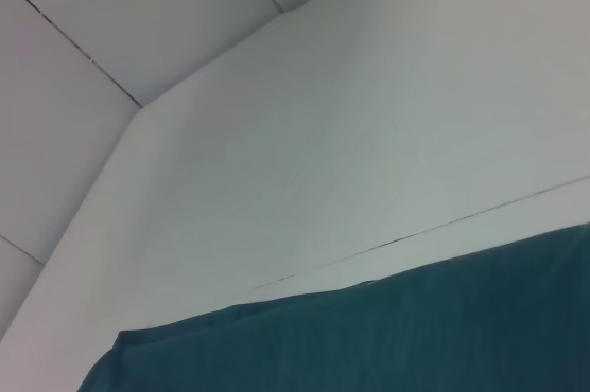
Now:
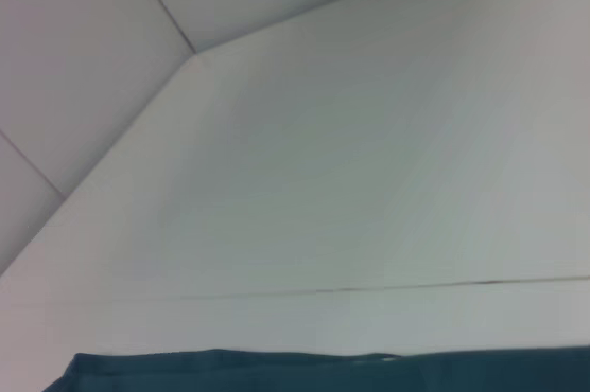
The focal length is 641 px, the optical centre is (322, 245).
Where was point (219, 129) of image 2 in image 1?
[168, 170]
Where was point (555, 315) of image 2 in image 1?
[442, 254]
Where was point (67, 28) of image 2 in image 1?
[15, 110]
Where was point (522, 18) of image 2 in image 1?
[403, 13]
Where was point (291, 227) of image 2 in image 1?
[235, 239]
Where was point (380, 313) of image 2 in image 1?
[311, 290]
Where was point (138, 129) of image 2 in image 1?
[100, 188]
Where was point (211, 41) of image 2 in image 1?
[152, 94]
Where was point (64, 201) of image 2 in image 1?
[44, 268]
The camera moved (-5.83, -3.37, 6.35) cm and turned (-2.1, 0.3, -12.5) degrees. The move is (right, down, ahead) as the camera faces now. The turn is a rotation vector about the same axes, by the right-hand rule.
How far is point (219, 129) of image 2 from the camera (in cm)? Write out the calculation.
In image 1: (168, 170)
Lens distortion: small
With the camera's turn undone = (168, 170) rotated by (2.1, -0.3, 12.5) degrees = (186, 114)
Shift in x = 186 - 219 = -33 px
Pixels from centre = 186 - 322 = -136 px
Depth = (focal length * move right - pixels from centre * move ahead) / shift = (641 * (-5.83) - (-136) * 6.35) / (-33) = (-3737.03 - (-863.6)) / (-33) = -2873.43 / (-33) = 87.1 cm
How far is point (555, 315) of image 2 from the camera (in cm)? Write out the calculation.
In image 1: (442, 254)
Lens distortion: small
With the camera's turn undone = (442, 254) rotated by (2.1, -0.3, 12.5) degrees = (436, 256)
Shift in x = 436 - 555 = -119 px
Pixels from centre = 436 - 322 = 114 px
Depth = (focal length * move right - pixels from centre * move ahead) / shift = (641 * (-5.83) - 114 * 6.35) / (-119) = (-3737.03 - 723.9) / (-119) = -4460.93 / (-119) = 37.5 cm
